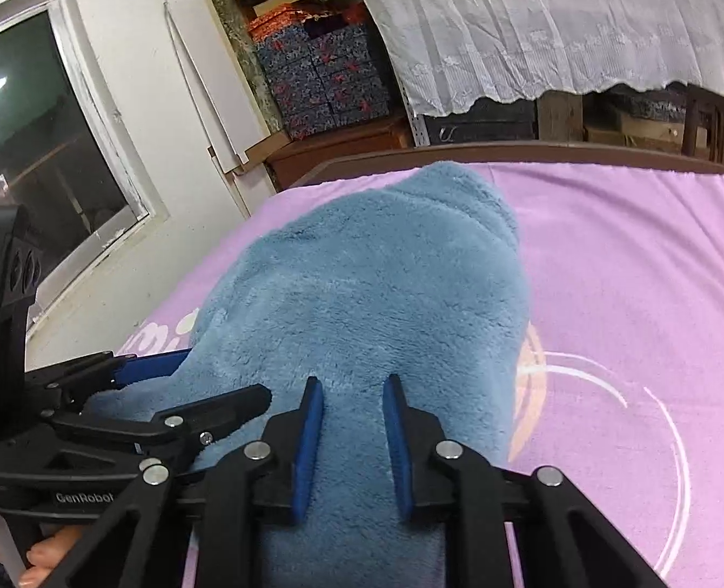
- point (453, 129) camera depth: 39.4 inches
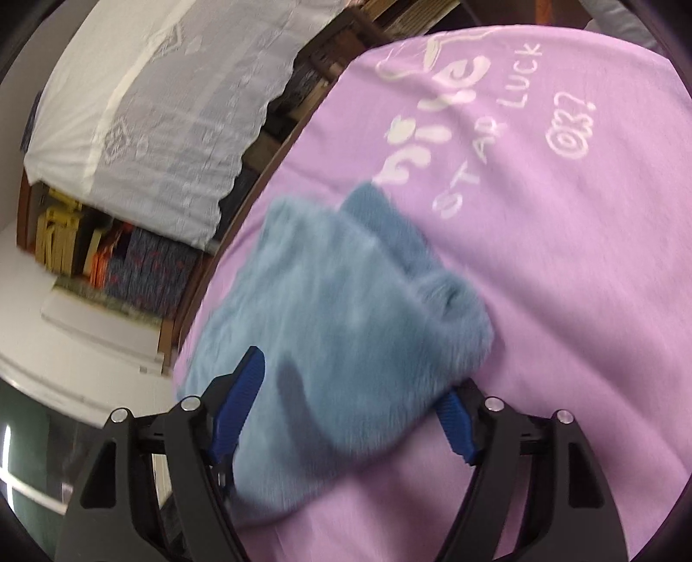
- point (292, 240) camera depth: 6.8 inches
